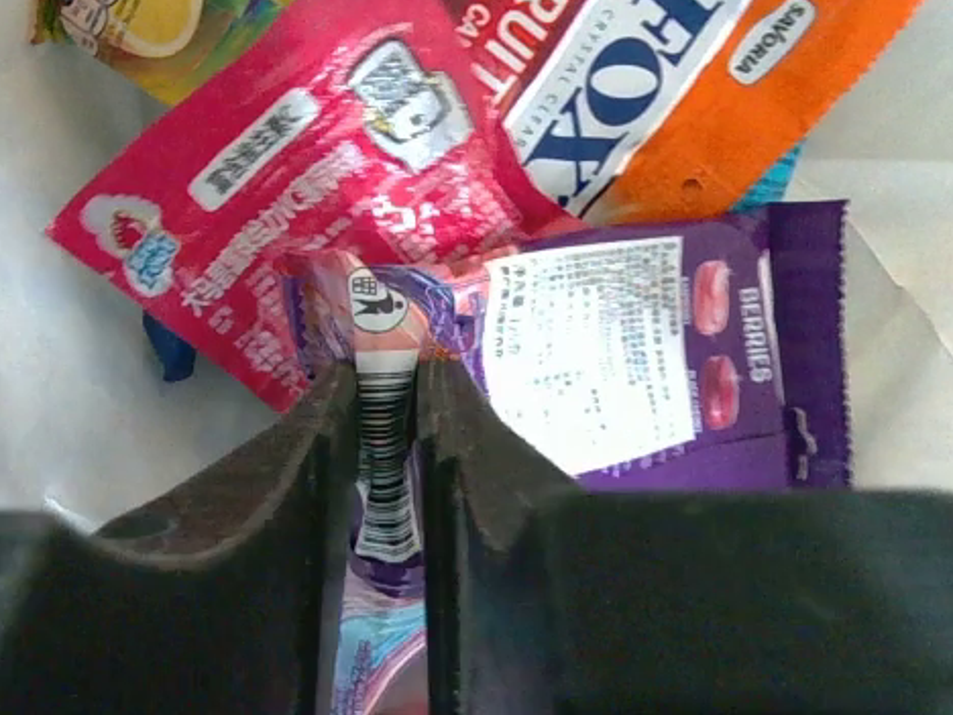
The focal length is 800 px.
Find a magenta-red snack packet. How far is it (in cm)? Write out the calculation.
Location: (347, 135)
Endpoints: (133, 298), (471, 77)
Size in pixels = sqrt((471 - 133)**2 + (298 - 77)**2) = 404 px
True size ~ 8.1 cm
Distance = focal length * true size / size in pixels = 800 * 8.1 / 404 = 16.0 cm
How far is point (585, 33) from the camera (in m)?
0.173
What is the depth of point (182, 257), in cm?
16.0
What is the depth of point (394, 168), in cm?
15.9
